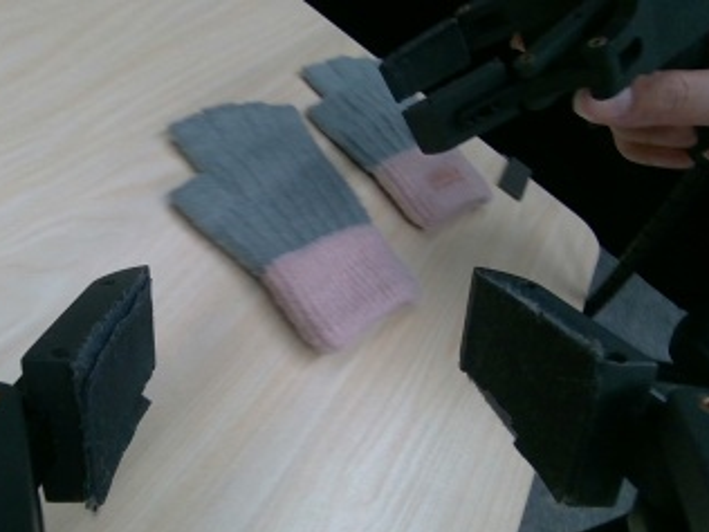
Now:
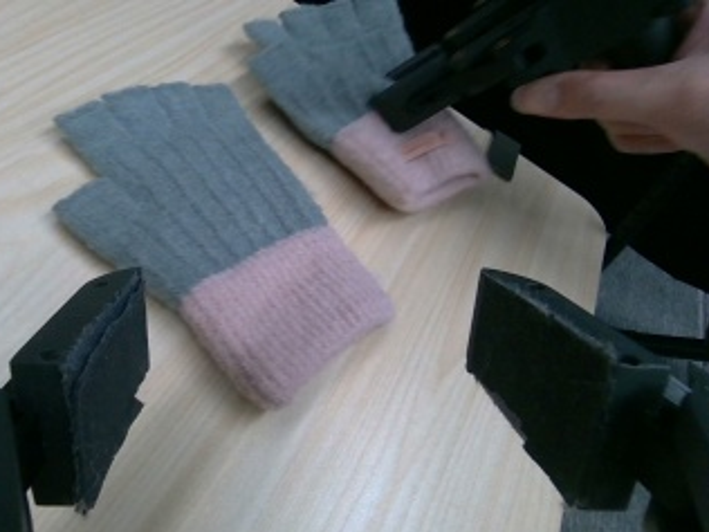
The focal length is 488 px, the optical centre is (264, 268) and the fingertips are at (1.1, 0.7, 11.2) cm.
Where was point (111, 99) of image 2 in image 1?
[208, 113]
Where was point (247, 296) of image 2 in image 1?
[313, 270]
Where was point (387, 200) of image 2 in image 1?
[411, 217]
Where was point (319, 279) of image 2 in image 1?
[365, 263]
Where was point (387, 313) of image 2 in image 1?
[415, 293]
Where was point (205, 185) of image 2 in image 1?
[279, 185]
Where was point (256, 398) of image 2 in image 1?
[318, 343]
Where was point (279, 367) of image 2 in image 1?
[336, 322]
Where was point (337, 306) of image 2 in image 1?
[378, 284]
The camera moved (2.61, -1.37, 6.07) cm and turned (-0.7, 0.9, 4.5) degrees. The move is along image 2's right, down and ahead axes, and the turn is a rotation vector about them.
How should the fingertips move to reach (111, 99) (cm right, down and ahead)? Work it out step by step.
Match in image 1: (208, 113)
Lens distortion: small
With the camera's turn undone = (208, 113) rotated by (0.7, -0.9, -4.5) degrees = (188, 111)
Shift in x = 188 - 111 = 77 px
Pixels from centre = 188 - 264 = -76 px
Depth = (focal length * move right - pixels from centre * move ahead) / shift = (488 * 2.61 - (-76) * 6.07) / 77 = (1273.68 - (-461.32)) / 77 = 1735 / 77 = 22.5 cm
Right of the camera = (x - centre x) * depth / focal length = (111 - 264) * 22.5 / 488 = -7.1 cm
Down from the camera = (y - centre y) * depth / focal length = (99 - 268) * 22.5 / 488 = -7.8 cm
From the fingertips = (right, down, depth) - fingertips = (-7.1, -7.8, 22.5) - (1.1, 0.7, 11.2) = (-8.2, -8.5, 11.3) cm
Between the fingers? no
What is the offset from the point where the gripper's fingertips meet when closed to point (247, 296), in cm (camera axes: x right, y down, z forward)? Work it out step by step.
Match in image 1: (313, 270)
Lens distortion: small
With the camera's turn undone = (313, 270) rotated by (0.7, -0.9, -4.5) degrees = (305, 261)
Shift in x = 305 - 247 = 58 px
Pixels from centre = 305 - 264 = 41 px
Depth = (focal length * move right - pixels from centre * move ahead) / shift = (488 * 2.61 - 41 * 6.07) / 58 = (1273.68 - 248.87) / 58 = 1024.81 / 58 = 17.7 cm
Right of the camera = (x - centre x) * depth / focal length = (247 - 264) * 17.7 / 488 = -0.6 cm
Down from the camera = (y - centre y) * depth / focal length = (296 - 268) * 17.7 / 488 = 1.0 cm
From the fingertips = (right, down, depth) - fingertips = (-0.6, 1.0, 17.7) - (1.1, 0.7, 11.2) = (-1.7, 0.3, 6.5) cm
Between the fingers? no
